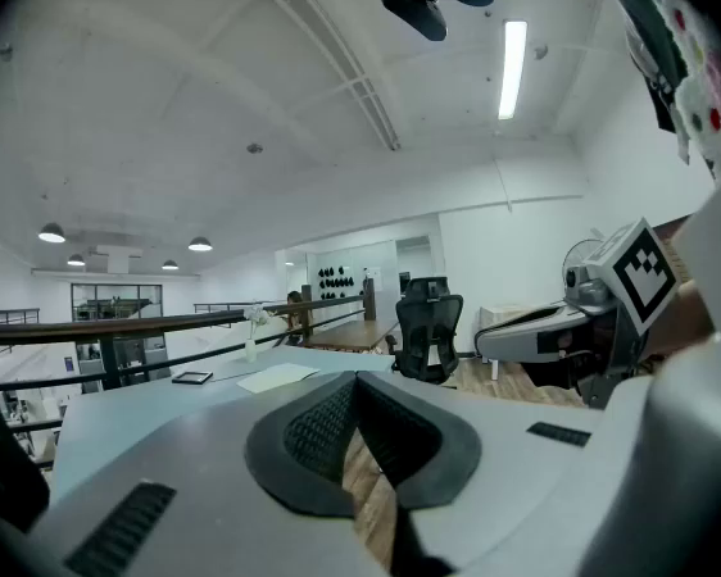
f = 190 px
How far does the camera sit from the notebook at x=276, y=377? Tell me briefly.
Around 2.4 ft.
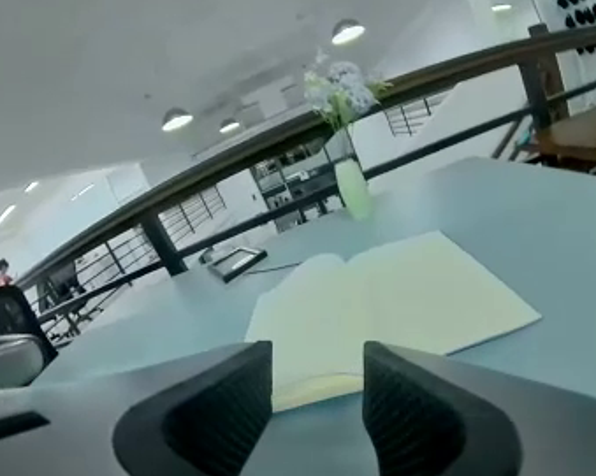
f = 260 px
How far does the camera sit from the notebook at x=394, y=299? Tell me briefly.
Around 0.9 ft.
